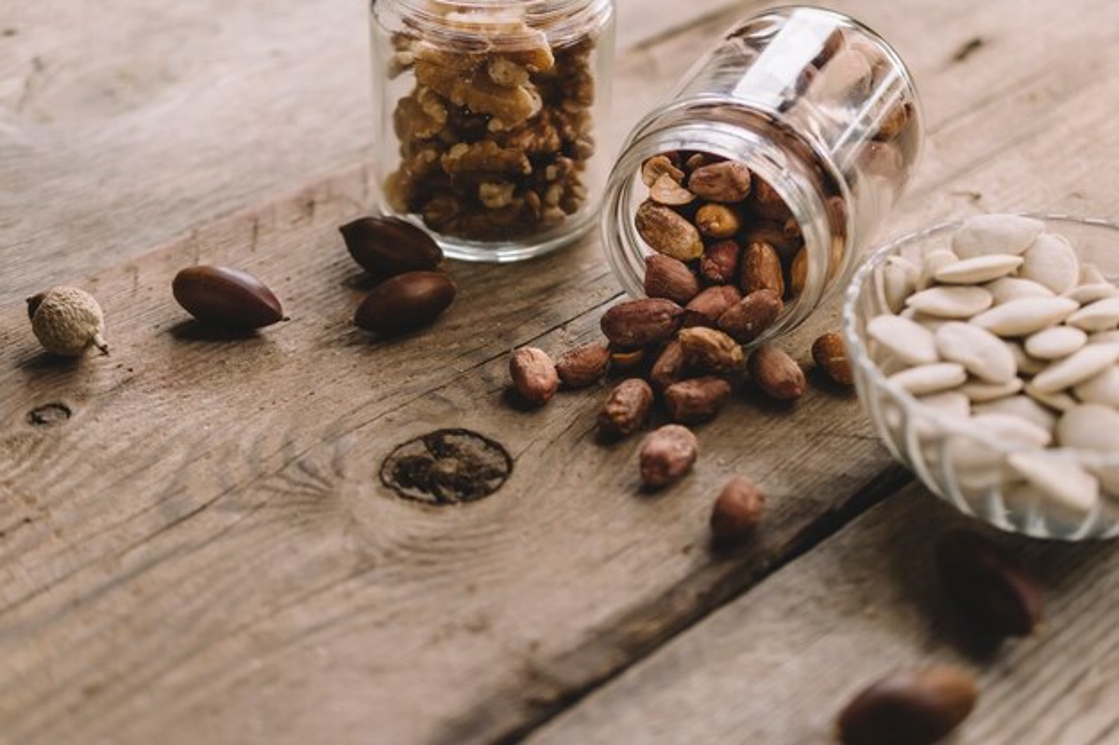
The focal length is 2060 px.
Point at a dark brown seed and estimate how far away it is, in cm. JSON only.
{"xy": [226, 297], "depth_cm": 44.4}
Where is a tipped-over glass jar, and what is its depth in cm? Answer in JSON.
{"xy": [764, 168], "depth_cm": 42.0}
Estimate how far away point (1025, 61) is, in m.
0.557
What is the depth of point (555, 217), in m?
0.475
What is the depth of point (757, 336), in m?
0.437
